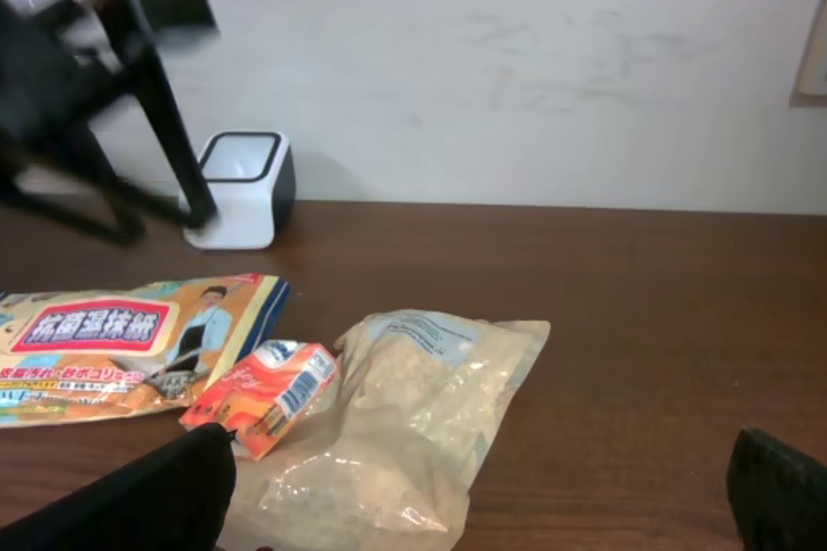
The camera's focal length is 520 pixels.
Give me the range from the camera to the packet at column 91, row 354.
A) 0.216 metres
B) 0.326 metres
Answer: B
Along the gripper's forward direction, how far do the fingertips have left to the bag at column 359, row 486?
A) 0.204 metres
B) 0.054 metres
C) 0.397 metres
D) 0.104 metres
Answer: D
Which way, and how far, should the hand shift sideways to be centered on the bag at column 359, row 486?
A) left 0.057 metres
B) right 0.057 metres
Answer: A
Give me the side offset to the packet at column 91, row 354, measured from the fingertips.
A) left 0.250 metres
B) right 0.250 metres
Answer: A
Where does the bag at column 359, row 486 lie vertically with respect to the gripper's line of approach, according to the wrist camera?
A) down 0.125 metres
B) up 0.125 metres
Answer: A
